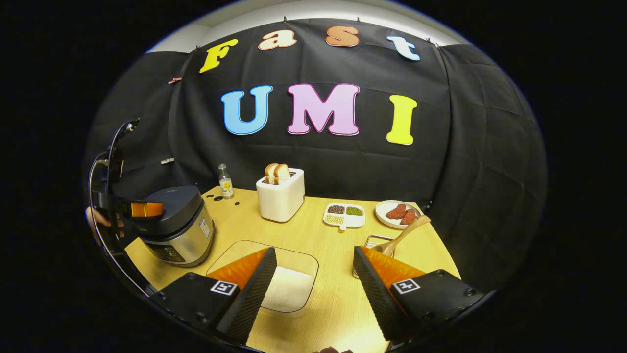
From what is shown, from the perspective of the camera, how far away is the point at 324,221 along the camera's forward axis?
0.559 metres

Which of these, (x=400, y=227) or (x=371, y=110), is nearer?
(x=400, y=227)

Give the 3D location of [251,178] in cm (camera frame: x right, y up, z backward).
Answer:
(-37.6, 0.6, -87.9)

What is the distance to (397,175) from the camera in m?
0.802

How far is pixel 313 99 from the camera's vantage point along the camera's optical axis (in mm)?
685

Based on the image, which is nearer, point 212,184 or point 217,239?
point 217,239

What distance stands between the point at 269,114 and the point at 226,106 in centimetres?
27.1

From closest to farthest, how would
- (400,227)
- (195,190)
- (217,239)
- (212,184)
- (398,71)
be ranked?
(195,190) → (217,239) → (400,227) → (398,71) → (212,184)

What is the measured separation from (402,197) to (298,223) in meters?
0.671

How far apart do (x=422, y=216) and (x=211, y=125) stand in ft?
3.363

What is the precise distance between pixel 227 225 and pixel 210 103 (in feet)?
2.459

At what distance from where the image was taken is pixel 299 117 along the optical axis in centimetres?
72.5

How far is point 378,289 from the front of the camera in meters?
0.067

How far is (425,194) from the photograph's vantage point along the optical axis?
83.4 centimetres

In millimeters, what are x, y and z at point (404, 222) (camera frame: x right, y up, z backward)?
(336, -183, -497)

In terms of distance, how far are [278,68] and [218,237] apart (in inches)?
36.36

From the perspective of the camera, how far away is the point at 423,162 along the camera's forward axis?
29.98 inches

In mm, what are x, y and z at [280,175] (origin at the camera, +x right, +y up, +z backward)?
(-117, 15, -538)

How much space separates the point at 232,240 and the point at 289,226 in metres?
0.209

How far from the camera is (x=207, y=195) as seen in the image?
72.4cm

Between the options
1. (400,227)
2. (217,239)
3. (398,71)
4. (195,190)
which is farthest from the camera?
(398,71)

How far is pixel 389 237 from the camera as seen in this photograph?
450 millimetres

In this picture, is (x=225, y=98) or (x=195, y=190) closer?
(x=195, y=190)
